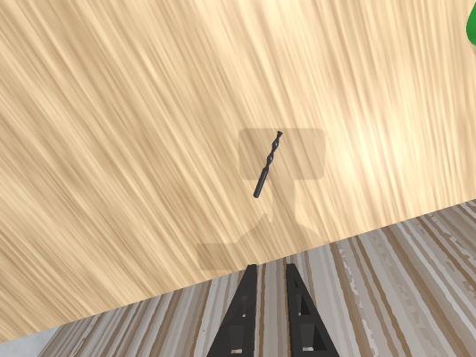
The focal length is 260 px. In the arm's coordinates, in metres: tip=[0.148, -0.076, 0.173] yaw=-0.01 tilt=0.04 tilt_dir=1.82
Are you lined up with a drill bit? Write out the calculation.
Drill bit: at (266, 167)
Where the gripper would land: (271, 159)
Error right in the image ≈ -0.004 m
Error up in the image ≈ -0.006 m
Image right, in the arm's axes = (cos(yaw), sin(yaw)) = (cos(-0.01), sin(-0.01)) = (1.000, -0.010)
Image up, in the arm's axes = (-sin(yaw), cos(yaw)) = (0.010, 1.000)
Move = error right * image right + error up * image up = -0.004 * (1.000, -0.010) + (-0.006) * (0.010, 1.000) = (-0.004, -0.006) m
Goal = tip + move = (0.148, -0.076) + (-0.004, -0.006) = (0.144, -0.082) m
Distance to move = sqrt((-0.004)^2 + (-0.006)^2) = 0.007 m
Lined up (within 0.02 m)? 0.007 < 0.02, so yes
